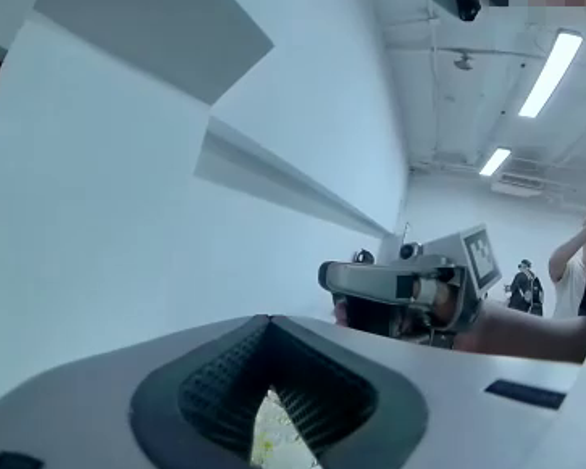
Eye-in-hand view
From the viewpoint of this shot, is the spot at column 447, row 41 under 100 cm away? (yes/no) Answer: no
